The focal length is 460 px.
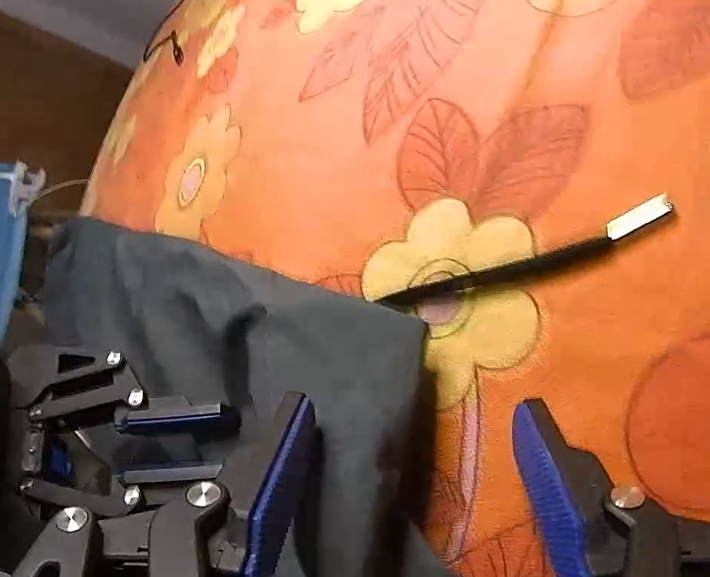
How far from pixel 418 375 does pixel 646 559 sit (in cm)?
8.4

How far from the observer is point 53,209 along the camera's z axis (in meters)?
1.049

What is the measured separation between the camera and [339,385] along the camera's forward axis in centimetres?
14.1

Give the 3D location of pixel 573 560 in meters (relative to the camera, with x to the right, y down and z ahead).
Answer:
(0.037, 0.048, 0.064)

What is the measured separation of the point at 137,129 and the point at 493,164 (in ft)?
1.371

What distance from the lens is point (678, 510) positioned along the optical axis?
0.281 feet

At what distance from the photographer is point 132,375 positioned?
195mm

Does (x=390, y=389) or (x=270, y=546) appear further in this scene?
(x=390, y=389)

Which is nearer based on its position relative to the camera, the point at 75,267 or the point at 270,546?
the point at 270,546

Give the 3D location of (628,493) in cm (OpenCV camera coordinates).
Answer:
(5.0, 3.9, 7.0)

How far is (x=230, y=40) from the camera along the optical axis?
0.312m

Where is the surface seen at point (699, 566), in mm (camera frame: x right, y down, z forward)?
(59, 50, 55)

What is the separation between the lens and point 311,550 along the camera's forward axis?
0.129 meters

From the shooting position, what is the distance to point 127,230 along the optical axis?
1.083 feet

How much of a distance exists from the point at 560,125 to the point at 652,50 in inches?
1.63

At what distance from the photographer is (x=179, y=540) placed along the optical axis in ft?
0.218

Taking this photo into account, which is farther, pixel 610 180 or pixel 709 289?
pixel 610 180

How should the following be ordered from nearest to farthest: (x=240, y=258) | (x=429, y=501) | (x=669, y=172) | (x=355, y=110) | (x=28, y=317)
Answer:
(x=669, y=172), (x=429, y=501), (x=355, y=110), (x=240, y=258), (x=28, y=317)

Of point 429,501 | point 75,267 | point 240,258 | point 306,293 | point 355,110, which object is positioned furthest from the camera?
point 75,267

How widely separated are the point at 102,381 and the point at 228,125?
6.51 inches

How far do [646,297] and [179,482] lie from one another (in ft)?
0.567

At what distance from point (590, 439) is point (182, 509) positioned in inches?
3.87

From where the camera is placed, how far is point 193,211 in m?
0.271
